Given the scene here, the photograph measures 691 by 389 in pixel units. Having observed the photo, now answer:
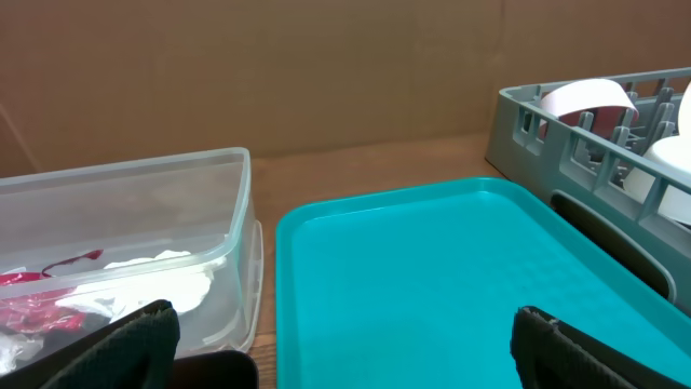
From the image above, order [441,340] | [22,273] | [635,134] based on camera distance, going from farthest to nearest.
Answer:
[635,134], [22,273], [441,340]

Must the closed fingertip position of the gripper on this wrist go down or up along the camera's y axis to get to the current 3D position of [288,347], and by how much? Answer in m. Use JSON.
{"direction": "down", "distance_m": 0.084}

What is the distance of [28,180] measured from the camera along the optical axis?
358 millimetres

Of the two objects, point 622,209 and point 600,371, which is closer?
point 600,371

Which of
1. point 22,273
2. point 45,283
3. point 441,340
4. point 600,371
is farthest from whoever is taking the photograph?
point 22,273

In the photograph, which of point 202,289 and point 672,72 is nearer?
point 202,289

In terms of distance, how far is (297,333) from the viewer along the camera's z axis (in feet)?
0.952

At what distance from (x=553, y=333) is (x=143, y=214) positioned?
42.5 cm

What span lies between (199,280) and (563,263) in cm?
33.1

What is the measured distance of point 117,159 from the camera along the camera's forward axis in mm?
590

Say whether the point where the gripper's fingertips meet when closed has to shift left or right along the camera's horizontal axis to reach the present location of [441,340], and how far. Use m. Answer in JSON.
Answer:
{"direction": "right", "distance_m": 0.075}

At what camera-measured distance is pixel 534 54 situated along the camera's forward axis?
0.583 m

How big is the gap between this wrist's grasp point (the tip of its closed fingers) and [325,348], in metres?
0.202

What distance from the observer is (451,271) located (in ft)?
1.106

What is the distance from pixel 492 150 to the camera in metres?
0.524

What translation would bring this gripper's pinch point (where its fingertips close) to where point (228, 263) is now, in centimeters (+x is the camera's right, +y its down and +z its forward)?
(-7.8, 1.1, 13.8)

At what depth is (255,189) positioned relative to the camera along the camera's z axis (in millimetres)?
515

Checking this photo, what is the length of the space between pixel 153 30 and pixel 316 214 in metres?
0.363

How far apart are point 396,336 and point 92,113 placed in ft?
1.875

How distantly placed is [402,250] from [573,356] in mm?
302

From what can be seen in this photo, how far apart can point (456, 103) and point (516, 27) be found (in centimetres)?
14.6

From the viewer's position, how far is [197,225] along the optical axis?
41.5 cm

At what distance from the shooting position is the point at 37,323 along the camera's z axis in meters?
0.277

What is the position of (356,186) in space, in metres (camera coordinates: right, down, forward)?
(0.014, -0.013, 0.502)

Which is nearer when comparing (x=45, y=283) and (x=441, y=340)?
(x=45, y=283)

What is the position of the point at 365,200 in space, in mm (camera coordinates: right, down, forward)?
(23, 6, 440)

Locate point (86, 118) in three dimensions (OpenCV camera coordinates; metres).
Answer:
(-0.413, -0.122, 0.551)
